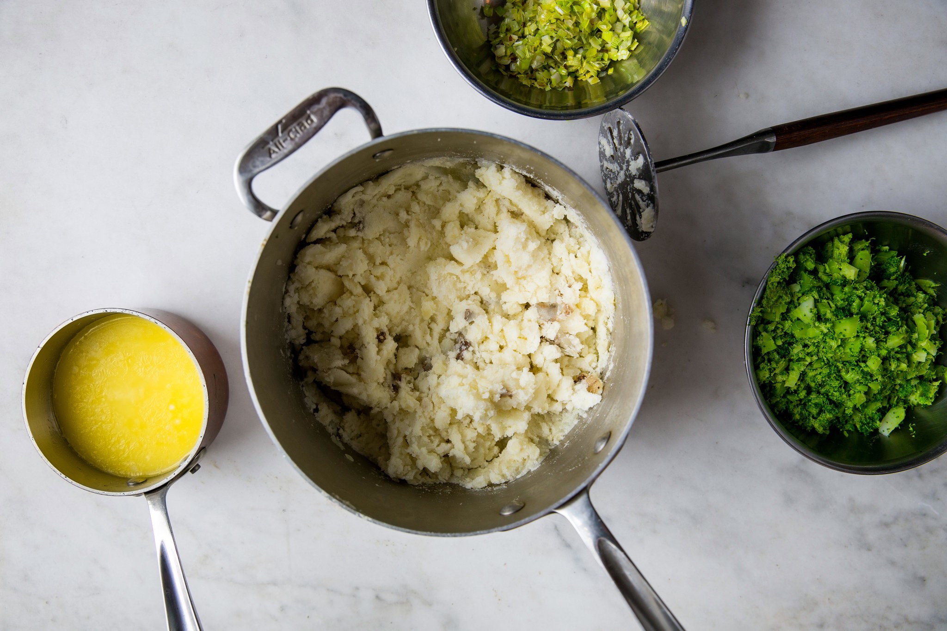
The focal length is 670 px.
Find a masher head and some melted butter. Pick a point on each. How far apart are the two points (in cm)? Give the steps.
Masher head: at (628, 173), depth ~ 42.5 cm
Melted butter: at (129, 397), depth ~ 43.1 cm
Offset in the image plane ~ 34.9 cm
Depth offset = 43.1 - 42.5 = 0.6 cm
Straight-line distance = sqrt(offset in the image plane**2 + depth offset**2) = sqrt(34.9**2 + 0.6**2) = 34.9 cm
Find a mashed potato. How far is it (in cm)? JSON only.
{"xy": [451, 321], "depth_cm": 42.0}
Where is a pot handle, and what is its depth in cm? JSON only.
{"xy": [294, 139], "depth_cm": 33.9}
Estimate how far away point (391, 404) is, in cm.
41.3
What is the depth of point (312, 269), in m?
0.402
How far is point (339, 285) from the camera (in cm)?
41.2
